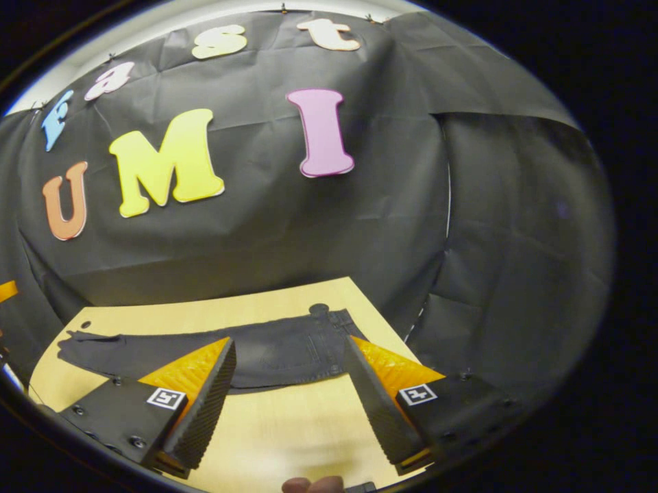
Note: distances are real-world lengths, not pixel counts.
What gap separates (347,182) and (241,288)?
0.500 meters

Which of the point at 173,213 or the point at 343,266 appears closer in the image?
the point at 173,213

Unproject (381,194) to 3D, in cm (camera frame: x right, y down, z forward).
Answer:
(17.5, -19.0, 68.1)

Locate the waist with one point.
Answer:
(336, 335)

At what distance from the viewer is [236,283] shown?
63.7 centimetres

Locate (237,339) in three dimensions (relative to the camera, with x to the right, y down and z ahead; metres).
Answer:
(-0.205, 0.251, 0.437)

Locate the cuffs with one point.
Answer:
(76, 343)

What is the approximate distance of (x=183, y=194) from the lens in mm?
491

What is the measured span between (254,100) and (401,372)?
0.711 metres

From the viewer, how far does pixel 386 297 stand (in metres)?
0.790

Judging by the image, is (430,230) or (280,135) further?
(430,230)

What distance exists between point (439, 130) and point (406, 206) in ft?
1.258

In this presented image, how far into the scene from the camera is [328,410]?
0.899ft

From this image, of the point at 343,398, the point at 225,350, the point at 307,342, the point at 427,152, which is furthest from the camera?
the point at 427,152

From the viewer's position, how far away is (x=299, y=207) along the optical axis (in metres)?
0.609

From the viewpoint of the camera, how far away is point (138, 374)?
0.812 ft

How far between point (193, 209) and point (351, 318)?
1.769ft

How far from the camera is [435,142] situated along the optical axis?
0.657 meters

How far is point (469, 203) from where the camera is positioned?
67.1 centimetres

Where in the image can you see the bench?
(271, 438)
